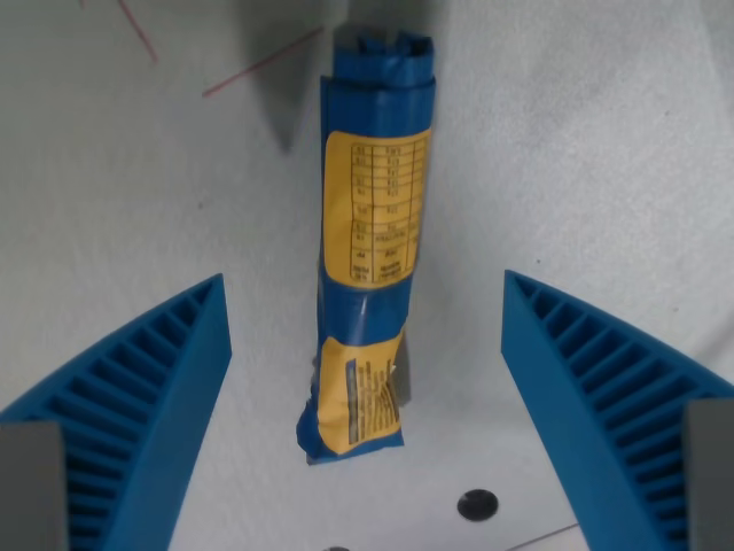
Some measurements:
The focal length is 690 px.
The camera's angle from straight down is 25°.
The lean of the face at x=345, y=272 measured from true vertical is 60°.
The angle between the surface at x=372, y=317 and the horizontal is 12°.
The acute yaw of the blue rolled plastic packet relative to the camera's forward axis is 5°.
